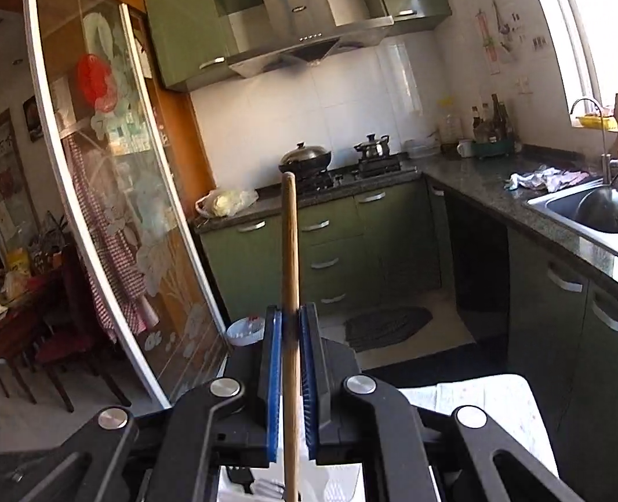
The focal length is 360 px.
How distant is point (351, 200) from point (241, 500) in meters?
1.679

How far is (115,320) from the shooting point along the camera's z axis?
109.3 cm

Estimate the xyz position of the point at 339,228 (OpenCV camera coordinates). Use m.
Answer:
(0.162, -0.118, 1.897)

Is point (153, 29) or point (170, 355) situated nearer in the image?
point (170, 355)

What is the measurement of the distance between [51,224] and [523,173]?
3.041m

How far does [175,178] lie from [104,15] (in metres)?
0.989

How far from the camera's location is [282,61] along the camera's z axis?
1928mm

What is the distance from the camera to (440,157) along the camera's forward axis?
6.502 feet

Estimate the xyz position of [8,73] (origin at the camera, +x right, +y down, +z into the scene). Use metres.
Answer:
(-2.487, -1.452, 1.899)

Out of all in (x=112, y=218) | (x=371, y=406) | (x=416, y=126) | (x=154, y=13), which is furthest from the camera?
(x=416, y=126)

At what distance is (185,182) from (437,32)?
1.902 m

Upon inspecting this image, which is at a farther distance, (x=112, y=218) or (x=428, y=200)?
(x=428, y=200)

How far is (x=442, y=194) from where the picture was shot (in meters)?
1.533

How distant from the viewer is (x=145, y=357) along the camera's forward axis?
4.056 ft

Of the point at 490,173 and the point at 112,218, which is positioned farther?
the point at 490,173

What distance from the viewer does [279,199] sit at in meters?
2.026

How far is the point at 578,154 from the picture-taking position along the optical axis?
112.7 centimetres

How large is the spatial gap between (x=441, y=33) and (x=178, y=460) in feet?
8.243

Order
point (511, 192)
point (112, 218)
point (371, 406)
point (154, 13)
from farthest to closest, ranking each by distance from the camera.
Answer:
1. point (154, 13)
2. point (112, 218)
3. point (511, 192)
4. point (371, 406)

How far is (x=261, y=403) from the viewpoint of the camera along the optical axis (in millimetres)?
81

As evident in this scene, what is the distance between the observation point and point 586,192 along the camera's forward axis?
841mm

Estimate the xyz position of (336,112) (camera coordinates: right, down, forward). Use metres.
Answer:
(0.188, -0.897, 2.208)

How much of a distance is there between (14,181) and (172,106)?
6.635 feet
